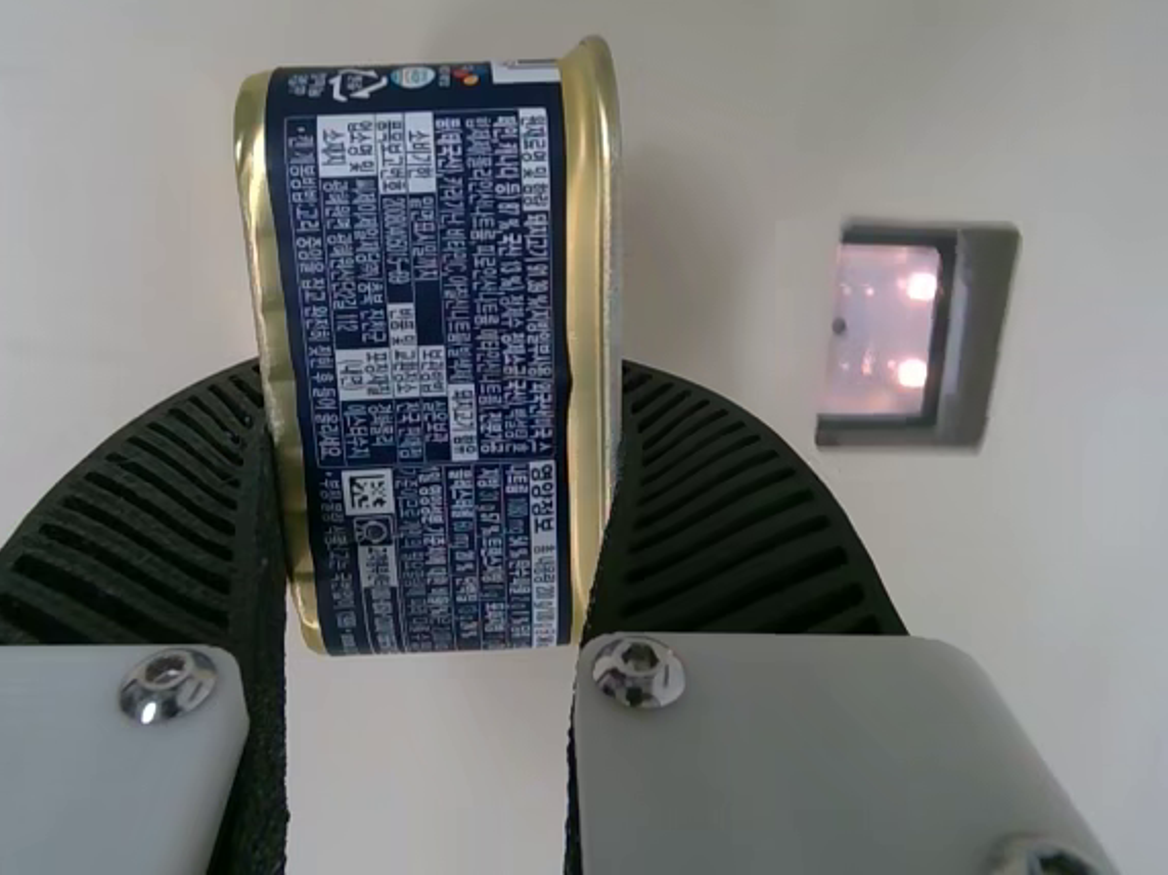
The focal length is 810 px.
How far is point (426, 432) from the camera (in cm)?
10.4
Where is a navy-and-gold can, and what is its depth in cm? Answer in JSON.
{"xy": [428, 205], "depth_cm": 9.7}
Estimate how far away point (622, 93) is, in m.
0.19
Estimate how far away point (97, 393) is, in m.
0.19
